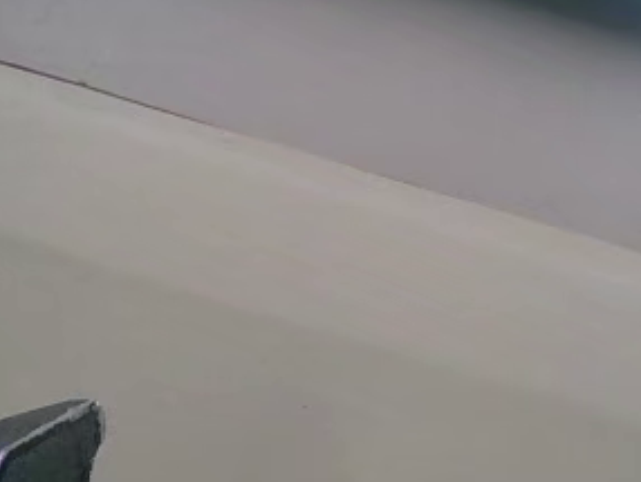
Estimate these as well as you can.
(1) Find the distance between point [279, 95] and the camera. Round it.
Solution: Roughly 10 inches.
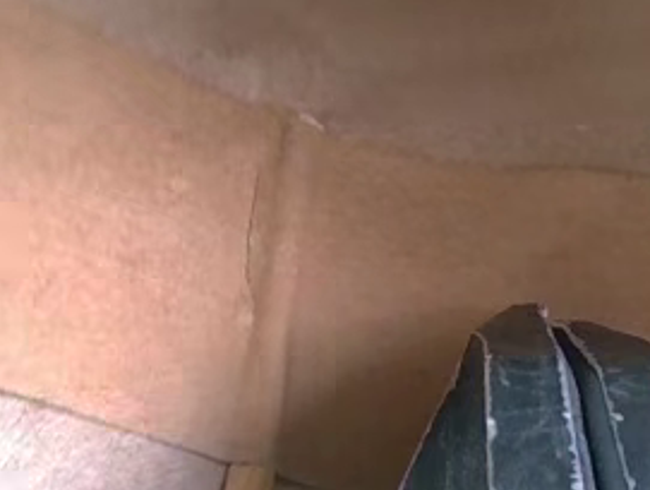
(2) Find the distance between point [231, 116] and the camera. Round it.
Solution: Roughly 5 inches.
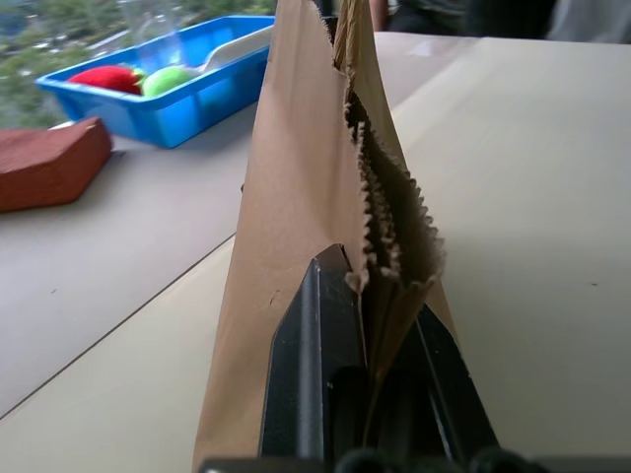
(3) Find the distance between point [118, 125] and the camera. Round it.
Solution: Roughly 17 inches.
